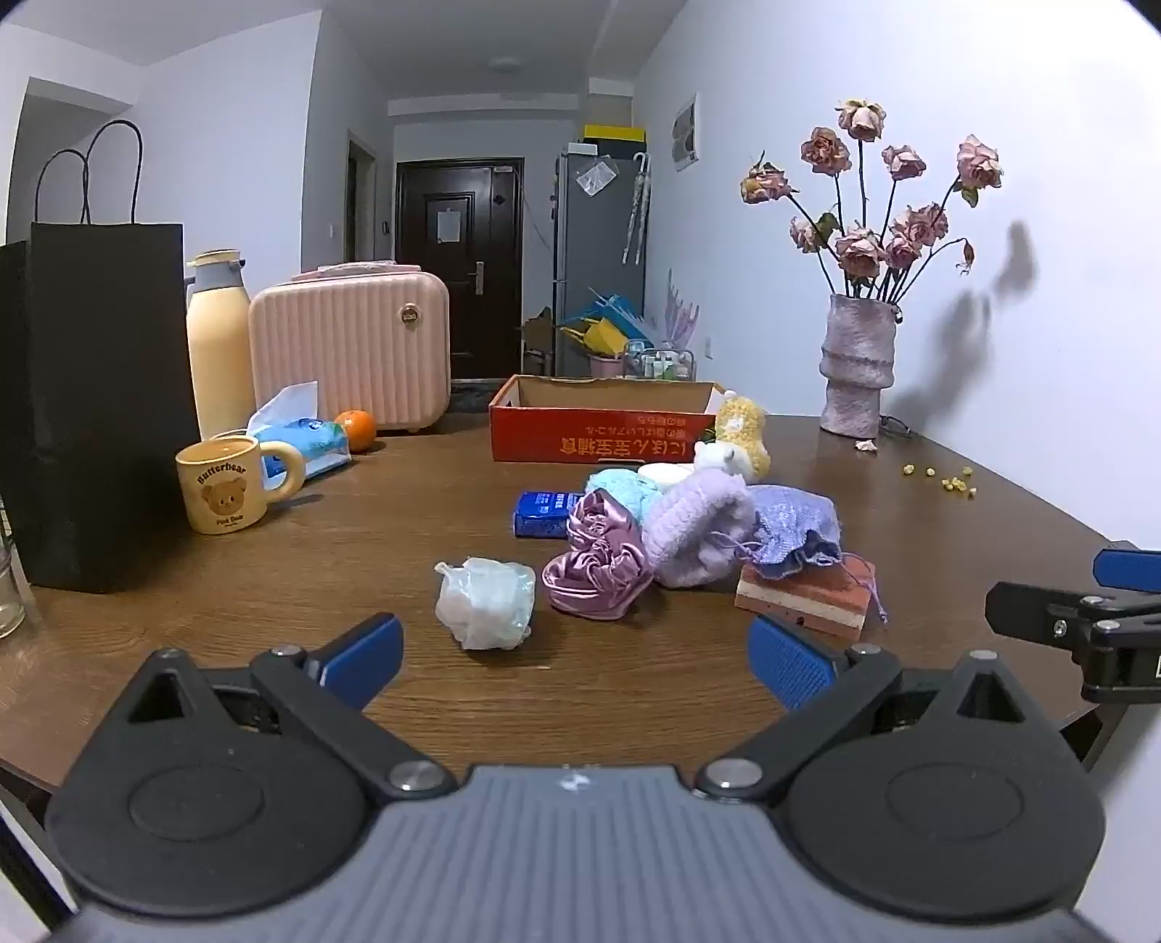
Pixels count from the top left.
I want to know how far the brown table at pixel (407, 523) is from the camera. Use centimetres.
50.9 centimetres.
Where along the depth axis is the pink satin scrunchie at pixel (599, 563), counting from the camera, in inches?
14.4 inches.
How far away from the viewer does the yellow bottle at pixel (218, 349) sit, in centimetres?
69.0 centimetres.
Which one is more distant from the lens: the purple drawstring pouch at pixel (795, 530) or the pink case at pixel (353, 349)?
The pink case.
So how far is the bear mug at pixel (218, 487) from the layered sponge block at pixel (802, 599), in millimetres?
524 millimetres.
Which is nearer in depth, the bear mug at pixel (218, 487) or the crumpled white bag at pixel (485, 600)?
The crumpled white bag.
